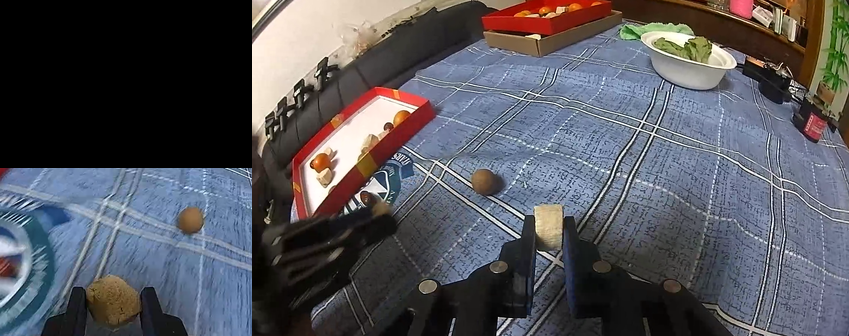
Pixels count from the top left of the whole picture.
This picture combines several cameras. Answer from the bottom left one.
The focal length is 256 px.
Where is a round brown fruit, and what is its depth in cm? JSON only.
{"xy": [190, 220], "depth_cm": 19.4}
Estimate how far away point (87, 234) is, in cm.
18.9
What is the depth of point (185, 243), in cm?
19.6
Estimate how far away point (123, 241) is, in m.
0.190
